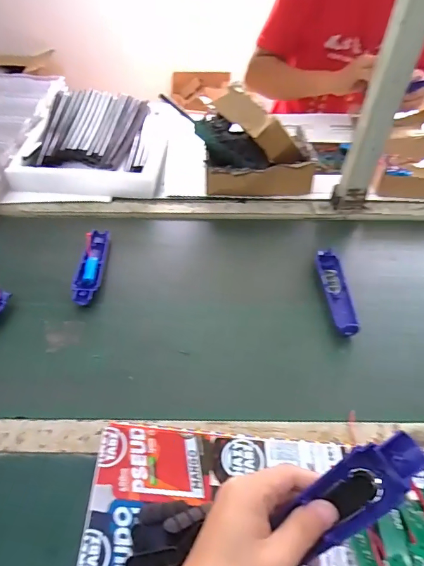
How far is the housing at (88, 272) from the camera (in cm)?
64.6
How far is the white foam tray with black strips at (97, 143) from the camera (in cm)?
89.0
